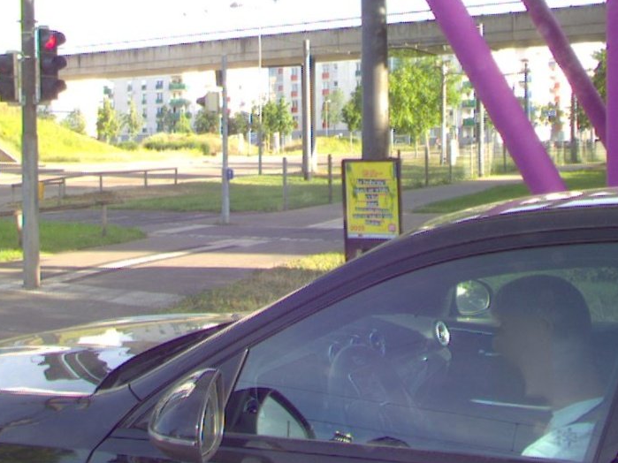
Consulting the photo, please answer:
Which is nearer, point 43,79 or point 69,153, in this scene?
point 43,79

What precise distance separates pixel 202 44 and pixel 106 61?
681cm

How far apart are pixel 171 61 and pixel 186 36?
1.64 meters

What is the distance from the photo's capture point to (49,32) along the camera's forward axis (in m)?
9.60

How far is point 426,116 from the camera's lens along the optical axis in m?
60.1

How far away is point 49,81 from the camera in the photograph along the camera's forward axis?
9.69 m

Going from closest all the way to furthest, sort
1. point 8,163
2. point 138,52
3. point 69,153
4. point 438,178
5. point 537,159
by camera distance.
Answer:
point 537,159, point 438,178, point 138,52, point 8,163, point 69,153

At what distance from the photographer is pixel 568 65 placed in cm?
3125

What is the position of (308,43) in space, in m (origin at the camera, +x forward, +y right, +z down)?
(39.52, -0.11, -8.32)

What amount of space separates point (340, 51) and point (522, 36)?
8.87 meters

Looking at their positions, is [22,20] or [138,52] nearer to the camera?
[22,20]

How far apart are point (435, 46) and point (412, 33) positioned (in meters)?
1.60

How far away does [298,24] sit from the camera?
44.8 meters

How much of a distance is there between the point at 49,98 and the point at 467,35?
1199cm

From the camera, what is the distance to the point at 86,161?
62378 millimetres

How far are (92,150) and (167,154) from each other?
6327 mm

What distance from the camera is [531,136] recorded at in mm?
19220

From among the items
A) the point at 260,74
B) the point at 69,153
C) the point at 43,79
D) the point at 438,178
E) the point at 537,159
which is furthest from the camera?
the point at 69,153

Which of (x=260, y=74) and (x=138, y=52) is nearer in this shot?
(x=260, y=74)

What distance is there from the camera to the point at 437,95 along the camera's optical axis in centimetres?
6154

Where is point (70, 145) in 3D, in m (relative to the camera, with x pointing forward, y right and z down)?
(71.71, -20.31, -6.99)

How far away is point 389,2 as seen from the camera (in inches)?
393

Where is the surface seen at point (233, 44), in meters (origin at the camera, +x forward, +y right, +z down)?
(46.44, -4.12, -9.77)
